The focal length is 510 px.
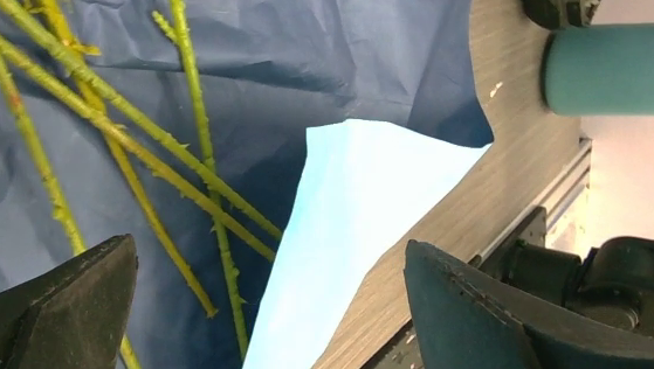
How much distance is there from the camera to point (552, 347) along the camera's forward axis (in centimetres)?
7.4

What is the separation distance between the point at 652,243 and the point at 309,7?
1.337 feet

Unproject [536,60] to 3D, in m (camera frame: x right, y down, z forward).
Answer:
(0.216, -0.130, 0.546)

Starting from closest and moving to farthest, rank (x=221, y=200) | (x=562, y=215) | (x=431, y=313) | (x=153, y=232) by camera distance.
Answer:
(x=431, y=313)
(x=153, y=232)
(x=221, y=200)
(x=562, y=215)

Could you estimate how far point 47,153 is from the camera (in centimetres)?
17.2

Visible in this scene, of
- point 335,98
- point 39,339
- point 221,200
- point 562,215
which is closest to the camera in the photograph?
point 39,339

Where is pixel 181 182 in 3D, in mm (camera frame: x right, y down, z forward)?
(-62, -1, 211)

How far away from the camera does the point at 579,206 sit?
2.551ft

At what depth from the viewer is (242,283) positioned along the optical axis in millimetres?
257

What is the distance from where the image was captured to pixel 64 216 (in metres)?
0.177

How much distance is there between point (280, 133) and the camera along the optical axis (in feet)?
0.871

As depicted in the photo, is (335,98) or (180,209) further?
(335,98)

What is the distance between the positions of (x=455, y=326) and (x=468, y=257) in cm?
40.0

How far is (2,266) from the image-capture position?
6.57 inches

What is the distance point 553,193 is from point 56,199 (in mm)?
626

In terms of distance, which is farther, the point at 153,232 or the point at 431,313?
the point at 153,232

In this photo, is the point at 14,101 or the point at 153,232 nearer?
the point at 14,101

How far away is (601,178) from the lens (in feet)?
2.580

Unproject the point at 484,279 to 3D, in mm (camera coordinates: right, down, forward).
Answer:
(33, 20, 109)

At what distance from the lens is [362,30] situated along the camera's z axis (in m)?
0.297

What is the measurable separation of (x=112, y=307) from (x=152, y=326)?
10.7 centimetres

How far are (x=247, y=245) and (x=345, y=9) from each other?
0.142 metres

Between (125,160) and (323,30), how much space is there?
0.450 ft
